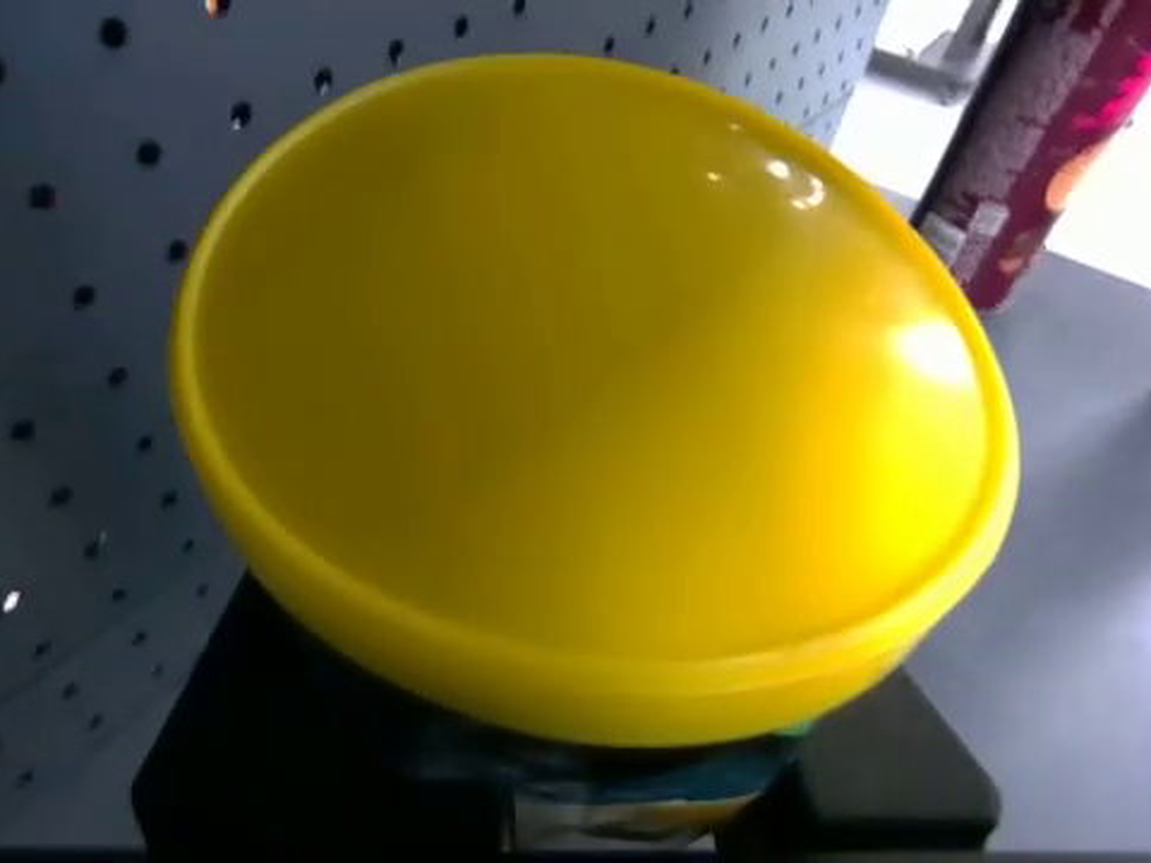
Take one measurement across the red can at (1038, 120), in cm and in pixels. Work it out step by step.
Physical size ≈ 5.8 cm
Edge pixels: (983, 84), (1095, 158)
Apparent size = √((1095 − 983)² + (158 − 84)²) = 134 px
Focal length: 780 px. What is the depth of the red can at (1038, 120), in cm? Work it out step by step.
Distance from the camera = focal length × physical size ÷ apparent size = 780 × 5.8 ÷ 134 = 33.8 cm
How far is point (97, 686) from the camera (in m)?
0.265
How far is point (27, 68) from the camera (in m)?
0.159
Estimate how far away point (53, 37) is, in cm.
16.1
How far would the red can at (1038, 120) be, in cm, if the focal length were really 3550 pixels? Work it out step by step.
Distance from the camera = focal length × physical size ÷ apparent size = 3550 × 5.8 ÷ 134 = 153.7 cm
